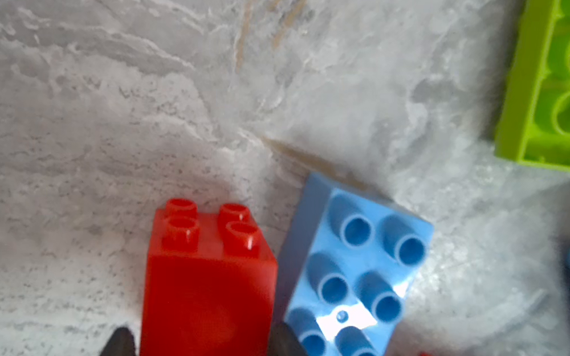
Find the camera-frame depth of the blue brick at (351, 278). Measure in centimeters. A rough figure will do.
Approximately 12 cm.
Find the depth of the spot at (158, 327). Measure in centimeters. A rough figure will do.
Approximately 9 cm.
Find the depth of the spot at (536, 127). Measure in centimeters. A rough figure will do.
Approximately 14 cm.
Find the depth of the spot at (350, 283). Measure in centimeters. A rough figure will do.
Approximately 11 cm.
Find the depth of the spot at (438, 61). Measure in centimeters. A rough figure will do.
Approximately 13 cm.
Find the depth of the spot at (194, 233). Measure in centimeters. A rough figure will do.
Approximately 10 cm.
